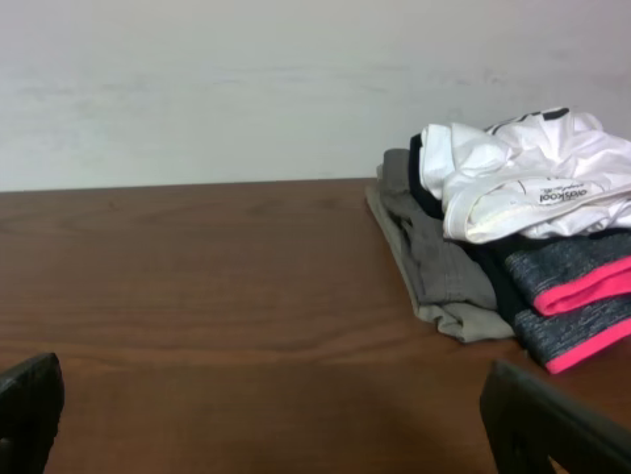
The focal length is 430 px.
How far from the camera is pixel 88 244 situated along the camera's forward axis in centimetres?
46.5

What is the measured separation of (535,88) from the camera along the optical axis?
0.592 metres

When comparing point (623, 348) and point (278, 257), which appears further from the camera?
point (278, 257)

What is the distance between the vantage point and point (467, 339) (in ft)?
1.113

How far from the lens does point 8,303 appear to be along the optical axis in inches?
14.58

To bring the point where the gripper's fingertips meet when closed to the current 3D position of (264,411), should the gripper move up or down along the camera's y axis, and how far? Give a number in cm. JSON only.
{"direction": "down", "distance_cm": 8.4}

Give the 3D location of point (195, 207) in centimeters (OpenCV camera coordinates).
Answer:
(-15.8, -3.9, 54.8)

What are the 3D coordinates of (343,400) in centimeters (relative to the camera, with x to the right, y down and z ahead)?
(1.9, 11.3, 29.8)

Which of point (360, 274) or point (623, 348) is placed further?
point (360, 274)

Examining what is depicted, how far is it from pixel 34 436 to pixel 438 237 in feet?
1.130

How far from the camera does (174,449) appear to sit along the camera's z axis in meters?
0.259

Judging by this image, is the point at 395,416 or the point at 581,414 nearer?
the point at 581,414

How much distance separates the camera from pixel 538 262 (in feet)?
1.087

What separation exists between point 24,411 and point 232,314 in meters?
0.297

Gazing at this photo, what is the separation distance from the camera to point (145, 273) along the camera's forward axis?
1.377ft

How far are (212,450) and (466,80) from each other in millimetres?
530

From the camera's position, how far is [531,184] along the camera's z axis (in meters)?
0.379

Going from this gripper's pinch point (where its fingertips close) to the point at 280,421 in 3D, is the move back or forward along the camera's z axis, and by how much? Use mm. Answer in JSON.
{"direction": "forward", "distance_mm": 186}

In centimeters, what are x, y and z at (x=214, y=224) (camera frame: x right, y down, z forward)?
(-12.2, -1.5, 50.6)

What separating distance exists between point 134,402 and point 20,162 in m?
0.460

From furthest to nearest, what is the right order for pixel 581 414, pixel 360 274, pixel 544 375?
pixel 360 274
pixel 544 375
pixel 581 414

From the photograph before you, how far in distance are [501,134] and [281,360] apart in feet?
1.059

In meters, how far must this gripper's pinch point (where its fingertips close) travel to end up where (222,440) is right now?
0.203

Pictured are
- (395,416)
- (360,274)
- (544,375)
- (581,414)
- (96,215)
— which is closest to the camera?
(581,414)

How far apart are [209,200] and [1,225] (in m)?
0.263

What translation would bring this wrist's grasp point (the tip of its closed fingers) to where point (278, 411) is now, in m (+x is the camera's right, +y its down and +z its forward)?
(-0.016, 0.084, 0.193)

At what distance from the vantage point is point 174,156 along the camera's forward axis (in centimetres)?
58.5
